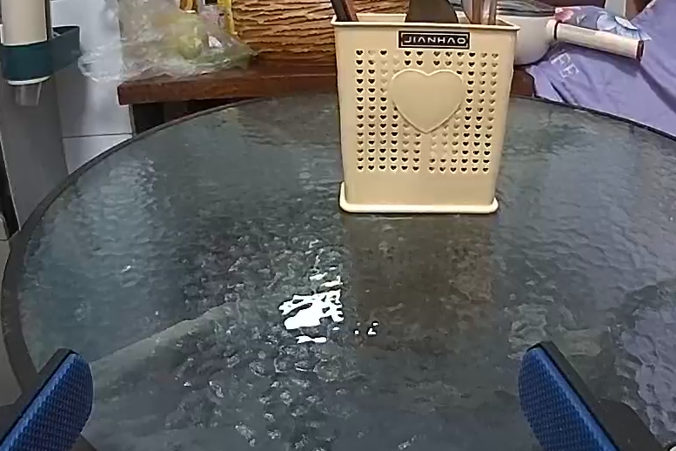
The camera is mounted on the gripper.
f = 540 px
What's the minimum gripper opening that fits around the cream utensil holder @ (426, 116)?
Just about 13.0cm.
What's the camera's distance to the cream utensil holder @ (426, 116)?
Approximately 39.7cm.
